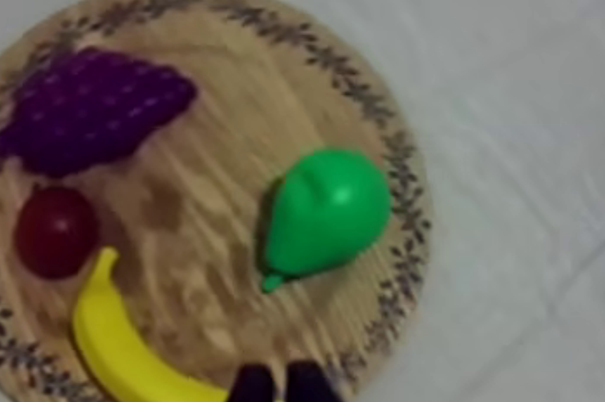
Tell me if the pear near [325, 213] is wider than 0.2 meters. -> no
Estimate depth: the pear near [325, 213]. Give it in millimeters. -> 385 millimeters
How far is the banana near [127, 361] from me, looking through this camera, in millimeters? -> 359 millimeters
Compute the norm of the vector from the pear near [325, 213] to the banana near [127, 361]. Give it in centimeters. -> 13.9 centimeters
